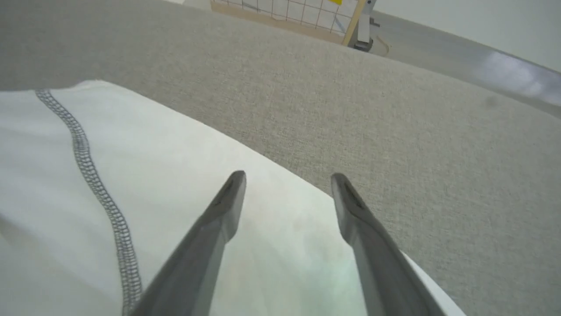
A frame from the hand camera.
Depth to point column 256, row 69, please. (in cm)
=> roughly 19.5 cm
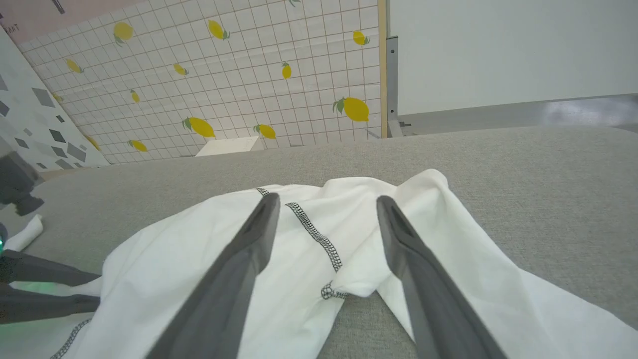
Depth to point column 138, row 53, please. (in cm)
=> roughly 80.1 cm
